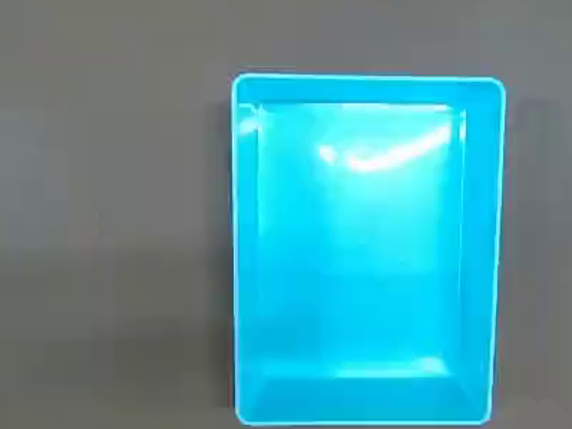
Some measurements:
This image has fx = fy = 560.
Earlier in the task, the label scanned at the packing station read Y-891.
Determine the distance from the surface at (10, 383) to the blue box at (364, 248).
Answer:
16.3 in
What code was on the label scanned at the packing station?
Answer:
Y-891
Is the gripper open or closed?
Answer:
The gripper isn't in view, so it's not possible to tell whether it is open or closed.
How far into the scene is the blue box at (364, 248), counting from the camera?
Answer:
23.3 in
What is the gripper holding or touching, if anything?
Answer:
No gripper is visible in the photo, so it can't be seen holding or touching anything.
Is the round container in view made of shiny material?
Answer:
It's shiny, but rectangular, not round.
